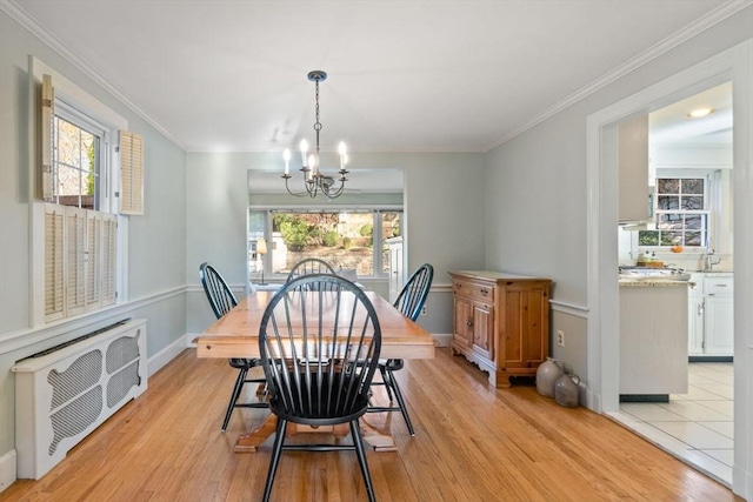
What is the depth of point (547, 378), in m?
3.115
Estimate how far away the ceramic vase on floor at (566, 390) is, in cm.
292.4
